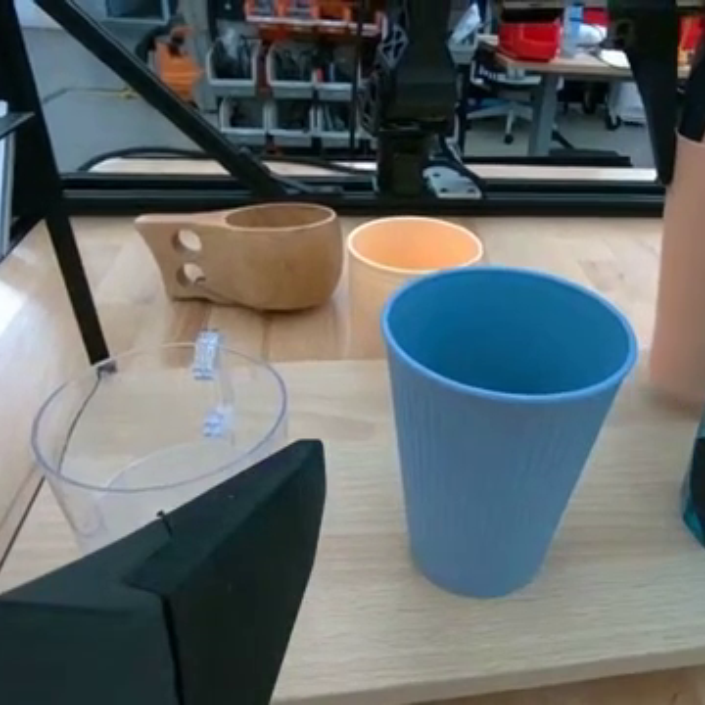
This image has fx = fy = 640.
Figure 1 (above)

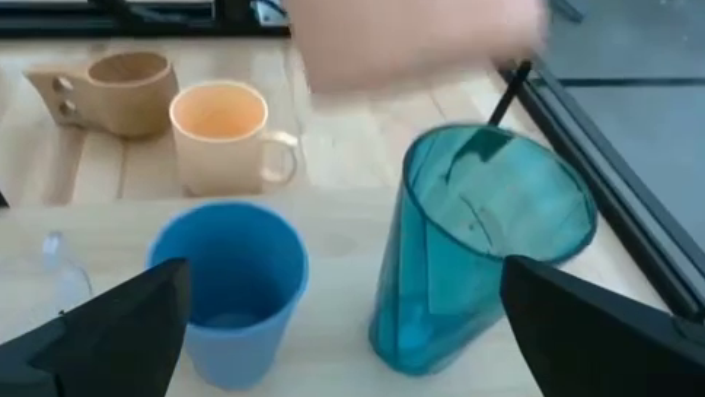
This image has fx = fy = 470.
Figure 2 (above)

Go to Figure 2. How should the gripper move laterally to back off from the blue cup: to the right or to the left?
right
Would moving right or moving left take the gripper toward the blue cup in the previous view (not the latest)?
right
